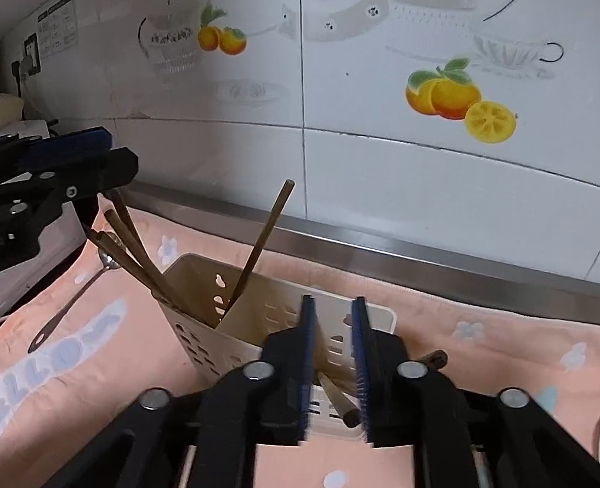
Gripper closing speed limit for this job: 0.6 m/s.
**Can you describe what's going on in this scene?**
A pale, perforated utensil holder with several brown sticks or handles in it sits on a pink patterned surface, with black gripper parts reaching in from the edges of the view. A long-handled spoon or ladle lies on the left. Behind is a white tiled wall decorated with fruit and cup pictures.

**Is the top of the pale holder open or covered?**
Open at the top

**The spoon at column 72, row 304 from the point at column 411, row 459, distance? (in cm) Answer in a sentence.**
The vector from the spoon at column 72, row 304 to the point at column 411, row 459 has a length of 50.6 centimeters.

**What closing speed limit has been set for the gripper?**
The gripper's closing speed limit is set to 0.6 m/s.

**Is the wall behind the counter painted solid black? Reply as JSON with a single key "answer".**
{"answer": "no"}

